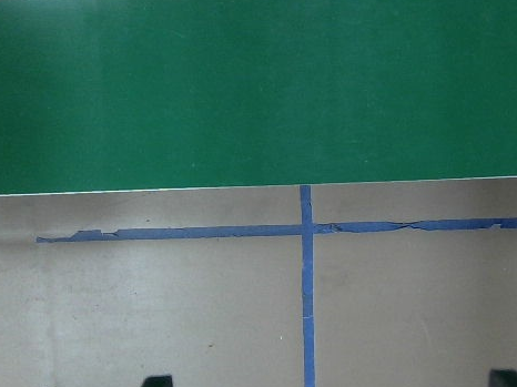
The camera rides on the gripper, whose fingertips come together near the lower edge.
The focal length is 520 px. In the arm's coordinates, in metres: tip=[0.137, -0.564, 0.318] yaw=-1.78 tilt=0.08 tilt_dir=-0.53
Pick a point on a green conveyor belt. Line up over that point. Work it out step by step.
Green conveyor belt: at (265, 87)
Spot straight below the gripper: (295, 245)
Gap right in the image ≈ -0.024 m
Gap up in the image ≈ 0.135 m
Image right, in the arm's axes = (cos(yaw), sin(yaw)) = (cos(-1.78), sin(-1.78)) = (-0.208, -0.978)
Image up, in the arm's axes = (-sin(yaw), cos(yaw)) = (0.978, -0.208)
Move = gap right × image right + gap up × image up = -0.024 × (-0.208, -0.978) + 0.135 × (0.978, -0.208) = (0.137, -0.005) m
New position = tip + move = (0.137, -0.564) + (0.137, -0.005) = (0.274, -0.569) m
Distance to move = √(0.137² + (-0.005)²) = 0.137 m
Already lined up (within 0.02 m)? 0.137 ≥ 0.02, so no
